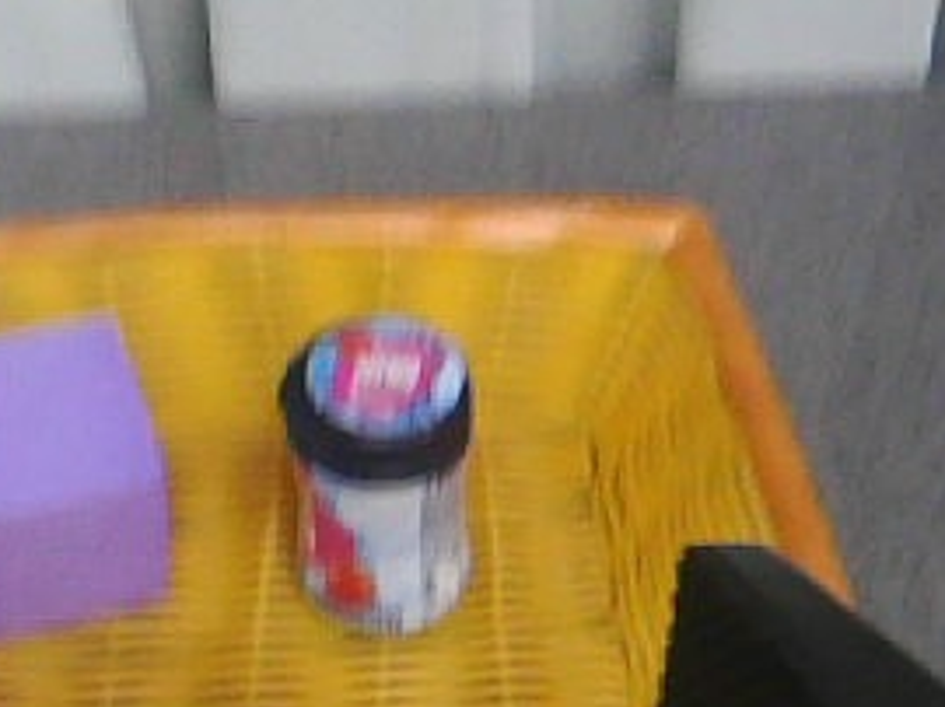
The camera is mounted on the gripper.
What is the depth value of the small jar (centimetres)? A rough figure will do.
43
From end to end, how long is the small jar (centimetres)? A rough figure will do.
9
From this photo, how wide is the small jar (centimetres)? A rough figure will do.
4
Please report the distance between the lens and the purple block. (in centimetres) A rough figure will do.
44
